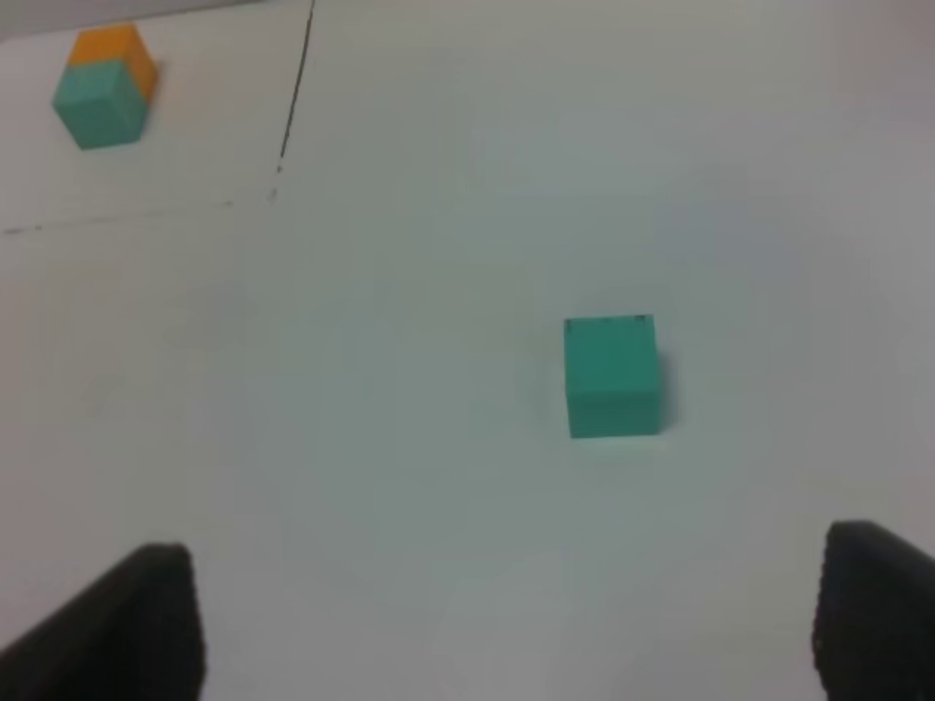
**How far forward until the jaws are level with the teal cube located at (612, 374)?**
0.25 m

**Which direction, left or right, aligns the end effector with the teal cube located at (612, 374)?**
Right

